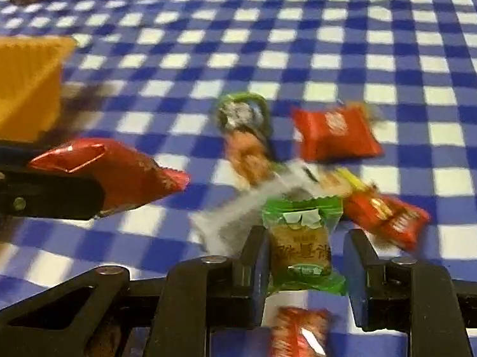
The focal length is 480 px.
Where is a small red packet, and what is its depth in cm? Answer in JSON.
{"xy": [331, 134], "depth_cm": 35.5}
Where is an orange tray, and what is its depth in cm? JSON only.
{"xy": [2, 83], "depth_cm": 46.3}
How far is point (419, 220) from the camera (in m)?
0.30
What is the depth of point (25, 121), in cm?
38.0
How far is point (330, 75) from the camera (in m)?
0.47
